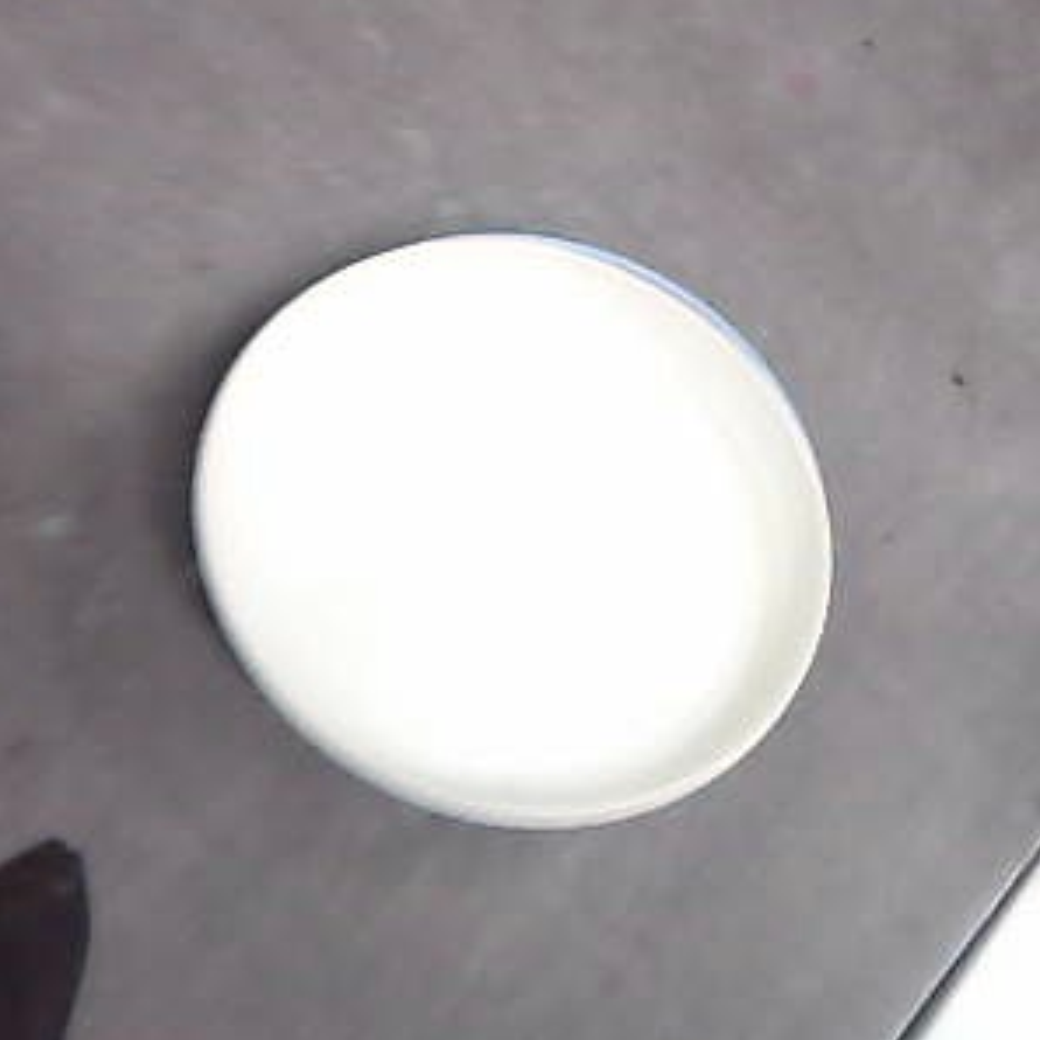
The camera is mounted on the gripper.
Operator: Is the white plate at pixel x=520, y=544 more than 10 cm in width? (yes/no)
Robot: yes
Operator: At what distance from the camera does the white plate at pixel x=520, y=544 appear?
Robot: roughly 0.517 m
